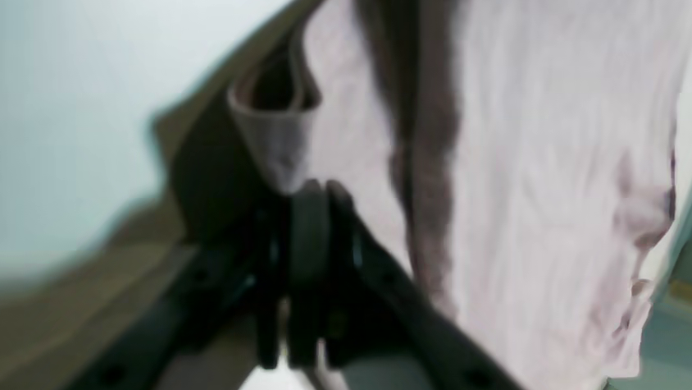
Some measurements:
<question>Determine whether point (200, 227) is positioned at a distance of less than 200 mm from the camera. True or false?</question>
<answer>true</answer>
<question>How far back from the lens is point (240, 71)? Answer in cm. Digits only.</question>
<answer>10.7</answer>
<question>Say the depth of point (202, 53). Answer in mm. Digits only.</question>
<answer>98</answer>
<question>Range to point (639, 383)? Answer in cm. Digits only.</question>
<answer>74.6</answer>
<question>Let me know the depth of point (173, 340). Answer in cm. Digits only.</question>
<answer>6.6</answer>
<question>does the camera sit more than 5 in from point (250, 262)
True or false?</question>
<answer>false</answer>
